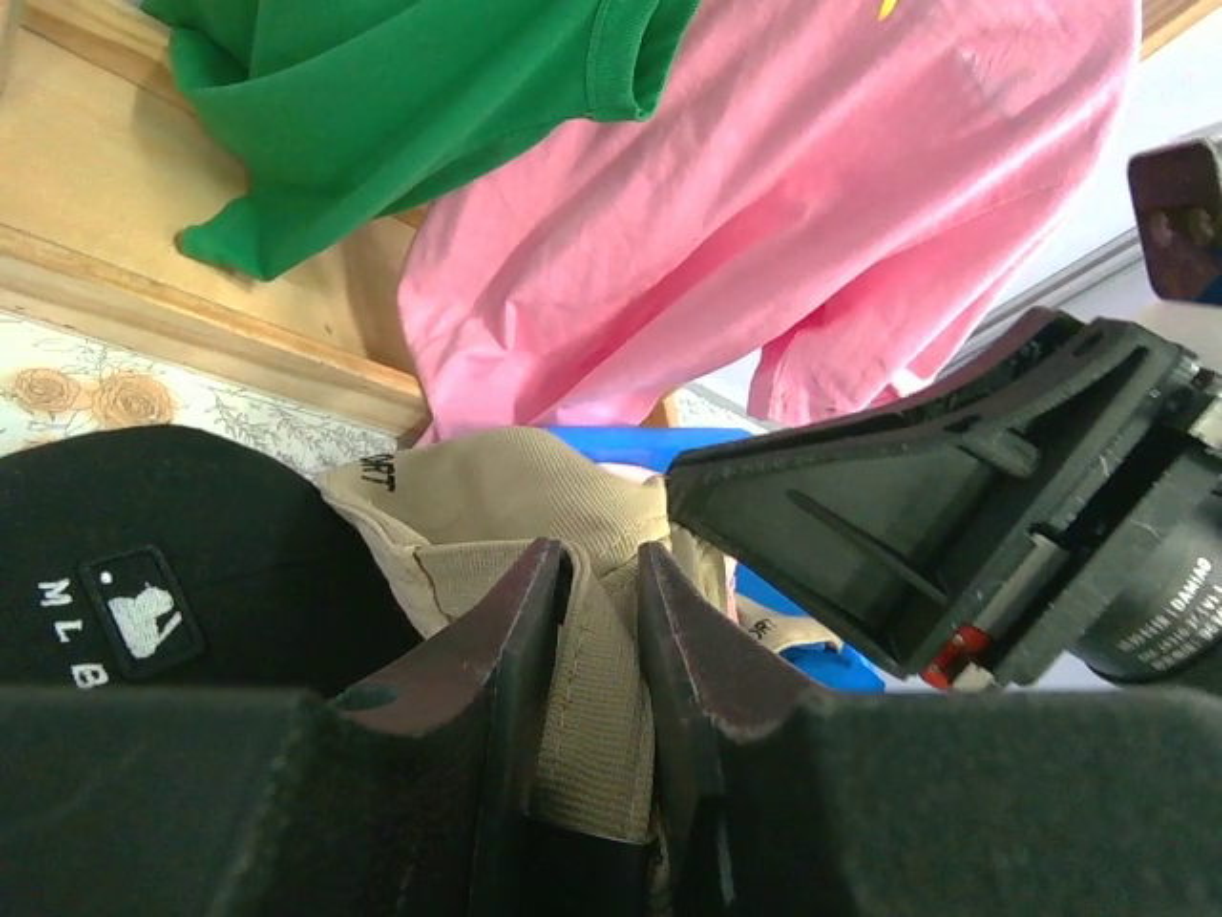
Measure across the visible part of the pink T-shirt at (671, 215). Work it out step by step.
Real size: about 37.7 cm
Opposite edges: (425, 227), (1066, 197)
Apparent size = sqrt((1066 - 425)^2 + (227 - 197)^2) = 642 px
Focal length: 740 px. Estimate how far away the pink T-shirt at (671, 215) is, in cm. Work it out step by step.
Depth = focal length * real size / apparent size = 740 * 37.7 / 642 = 43.5 cm
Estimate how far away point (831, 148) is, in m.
0.411
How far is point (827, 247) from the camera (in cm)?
41.0
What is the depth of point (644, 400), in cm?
51.9
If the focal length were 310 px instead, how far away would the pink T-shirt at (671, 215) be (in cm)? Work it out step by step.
Depth = focal length * real size / apparent size = 310 * 37.7 / 642 = 18.2 cm
